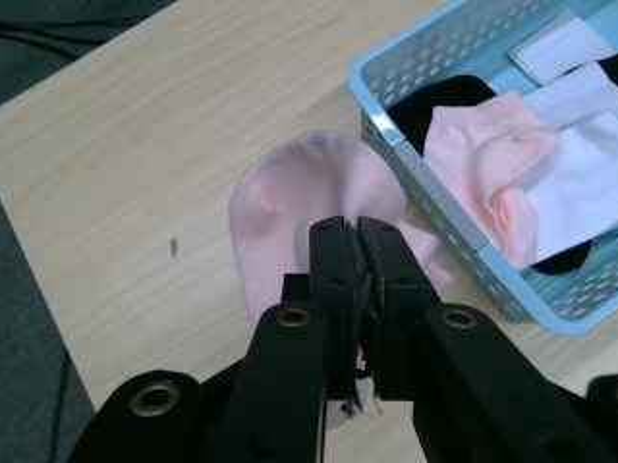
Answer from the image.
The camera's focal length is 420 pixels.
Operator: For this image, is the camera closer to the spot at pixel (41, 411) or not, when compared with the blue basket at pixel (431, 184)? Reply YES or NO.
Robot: NO
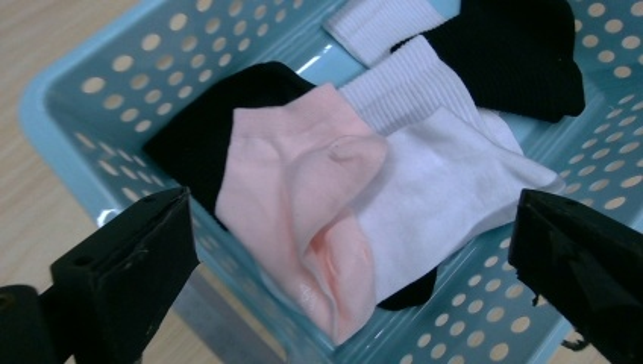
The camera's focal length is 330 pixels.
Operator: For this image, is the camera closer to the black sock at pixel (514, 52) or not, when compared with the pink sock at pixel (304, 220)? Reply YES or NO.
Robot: NO
